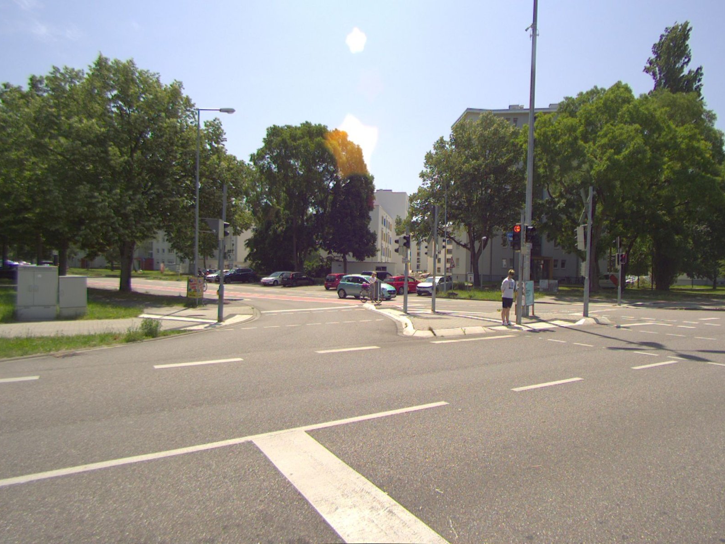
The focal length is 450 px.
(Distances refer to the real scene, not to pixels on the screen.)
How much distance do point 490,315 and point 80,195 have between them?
55.8ft

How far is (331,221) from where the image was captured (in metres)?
61.2

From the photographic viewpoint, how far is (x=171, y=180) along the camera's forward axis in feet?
74.6

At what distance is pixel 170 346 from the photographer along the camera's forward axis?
904 centimetres

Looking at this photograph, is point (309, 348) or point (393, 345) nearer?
point (309, 348)

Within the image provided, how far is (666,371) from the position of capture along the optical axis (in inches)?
270

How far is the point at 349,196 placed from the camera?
62.1 metres

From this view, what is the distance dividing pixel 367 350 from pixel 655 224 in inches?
1509

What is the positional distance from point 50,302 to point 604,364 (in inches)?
626

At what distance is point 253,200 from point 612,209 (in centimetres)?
4394

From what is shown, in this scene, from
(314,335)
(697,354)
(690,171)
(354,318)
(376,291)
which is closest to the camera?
(697,354)

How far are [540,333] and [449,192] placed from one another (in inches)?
1439

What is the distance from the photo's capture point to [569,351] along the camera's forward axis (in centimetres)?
882

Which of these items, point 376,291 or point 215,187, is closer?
point 376,291

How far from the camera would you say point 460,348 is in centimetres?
893

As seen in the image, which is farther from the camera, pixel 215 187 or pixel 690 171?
pixel 690 171

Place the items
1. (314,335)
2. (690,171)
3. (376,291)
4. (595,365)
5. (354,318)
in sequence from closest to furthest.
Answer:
(595,365)
(314,335)
(354,318)
(376,291)
(690,171)

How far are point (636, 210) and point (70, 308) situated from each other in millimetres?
40520

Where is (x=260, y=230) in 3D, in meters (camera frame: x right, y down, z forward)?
(-15.19, -5.98, 67.27)

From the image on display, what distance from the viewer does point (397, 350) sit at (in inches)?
340

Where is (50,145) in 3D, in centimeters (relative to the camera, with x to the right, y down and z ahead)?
(-1528, -593, 2233)

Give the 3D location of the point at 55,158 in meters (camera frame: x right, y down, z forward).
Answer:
(-14.79, -5.23, 21.96)

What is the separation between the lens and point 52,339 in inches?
359
